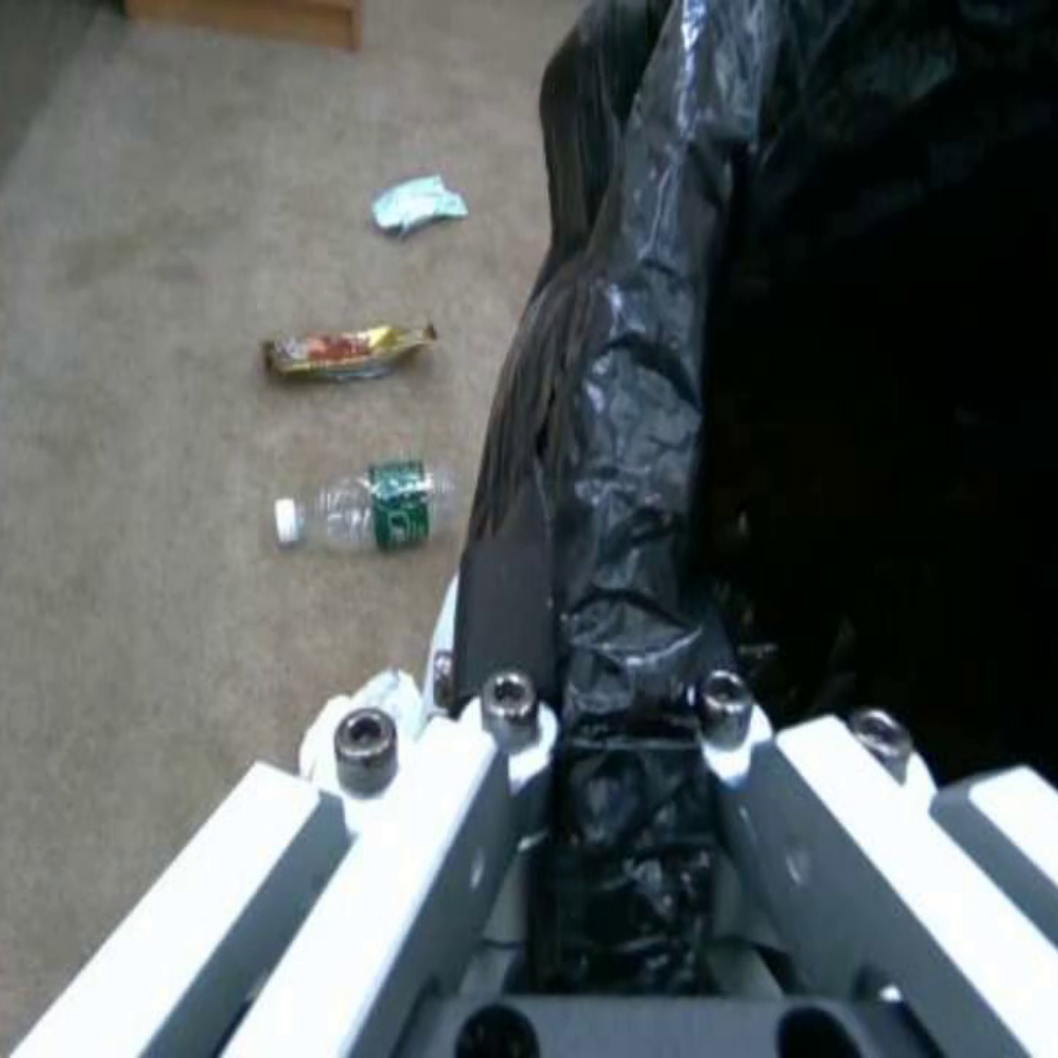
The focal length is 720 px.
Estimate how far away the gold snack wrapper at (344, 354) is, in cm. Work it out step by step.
Real size ≈ 18.8 cm
Opposite edges: (266, 364), (430, 344)
Size in pixels = sqrt((430 - 266)^2 + (364 - 344)^2) = 165 px
Distance from the camera = focal length * real size / size in pixels = 720 * 18.8 / 165 = 82.0 cm
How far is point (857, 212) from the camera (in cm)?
19.3
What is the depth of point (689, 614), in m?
0.104
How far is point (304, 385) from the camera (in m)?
0.817
